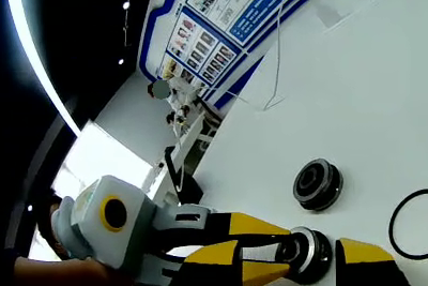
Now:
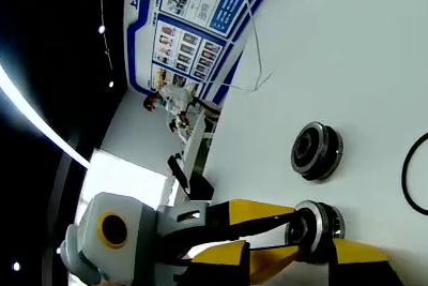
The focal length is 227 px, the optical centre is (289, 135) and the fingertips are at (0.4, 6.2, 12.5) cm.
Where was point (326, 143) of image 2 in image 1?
[330, 180]
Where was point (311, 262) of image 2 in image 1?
[297, 282]
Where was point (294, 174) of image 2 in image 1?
[293, 200]
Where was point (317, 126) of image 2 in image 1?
[323, 163]
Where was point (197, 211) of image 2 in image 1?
[197, 215]
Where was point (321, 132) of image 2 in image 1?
[326, 169]
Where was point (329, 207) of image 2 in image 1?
[322, 236]
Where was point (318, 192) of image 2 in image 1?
[312, 221]
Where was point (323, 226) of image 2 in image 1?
[314, 251]
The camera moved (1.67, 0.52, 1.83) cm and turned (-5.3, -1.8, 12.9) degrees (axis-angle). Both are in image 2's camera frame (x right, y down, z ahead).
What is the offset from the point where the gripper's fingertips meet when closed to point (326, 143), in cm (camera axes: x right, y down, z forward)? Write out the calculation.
In image 1: (330, 180)
Lens distortion: small
With the camera's turn undone = (330, 180) rotated by (5.3, 1.8, -12.9) degrees = (343, 148)
Shift in x = 343 - 326 = 17 px
Pixels from centre = 343 - 289 = 54 px
Depth = (focal length * move right - pixels from centre * move ahead) / shift = (227 * 1.67 - 54 * 1.83) / 17 = (379.09 - 98.82) / 17 = 280.27 / 17 = 16.5 cm
Right of the camera = (x - centre x) * depth / focal length = (326 - 289) * 16.5 / 227 = 2.7 cm
Down from the camera = (y - centre y) * depth / focal length = (143 - 135) * 16.5 / 227 = 0.6 cm
Offset = (right, down, depth) - fingertips = (2.7, 0.6, 16.5) - (0.4, 6.2, 12.5) = (2.3, -5.6, 4.0) cm
Would the fingertips close on that exact spot? no
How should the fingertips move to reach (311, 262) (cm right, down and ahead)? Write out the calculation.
In image 1: (297, 282)
Lens distortion: too large to triangulate
Depth by eye: about 13.1 cm
Right of the camera: about 1.5 cm
Down from the camera: about 8.3 cm
Offset = (right, down, depth) - fingertips = (1.5, 8.3, 13.1) - (0.4, 6.2, 12.5) = (1.1, 2.1, 0.6) cm
Would the fingertips close on that exact spot? no
